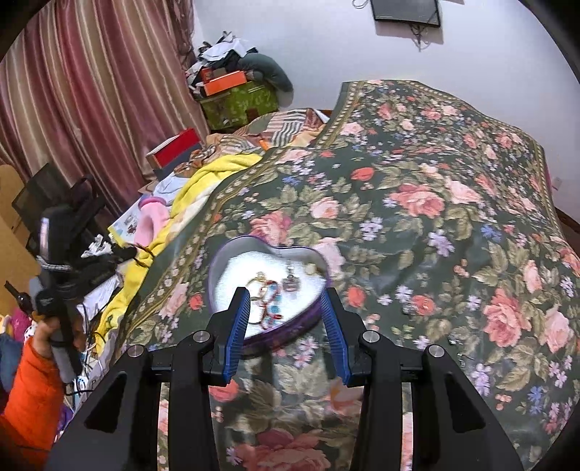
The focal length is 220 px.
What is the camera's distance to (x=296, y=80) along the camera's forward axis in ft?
4.514

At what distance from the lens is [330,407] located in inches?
4.89

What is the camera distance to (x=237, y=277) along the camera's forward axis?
0.186 m

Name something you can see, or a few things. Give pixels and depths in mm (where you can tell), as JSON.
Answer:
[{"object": "floral bedcover", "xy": [417, 203], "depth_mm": 204}, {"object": "curtain", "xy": [91, 109]}, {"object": "heart-shaped tin", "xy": [232, 254], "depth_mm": 202}]

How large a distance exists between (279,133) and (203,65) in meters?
1.101

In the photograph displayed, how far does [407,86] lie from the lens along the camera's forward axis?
0.522 m

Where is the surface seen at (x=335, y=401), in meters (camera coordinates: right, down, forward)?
(0.037, 0.116, 0.127)

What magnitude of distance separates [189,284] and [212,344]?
0.182 m

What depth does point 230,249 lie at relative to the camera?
20.1cm

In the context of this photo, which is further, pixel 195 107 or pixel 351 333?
pixel 195 107

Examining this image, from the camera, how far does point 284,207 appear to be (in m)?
0.266

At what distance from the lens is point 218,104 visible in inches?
53.45

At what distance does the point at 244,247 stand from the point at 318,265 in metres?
0.070

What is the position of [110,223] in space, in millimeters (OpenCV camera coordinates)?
(-1277, -125, 1299)

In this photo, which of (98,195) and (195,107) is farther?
(195,107)

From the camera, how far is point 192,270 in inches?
10.08

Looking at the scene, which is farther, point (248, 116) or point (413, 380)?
point (248, 116)

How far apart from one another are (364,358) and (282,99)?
1.918 meters
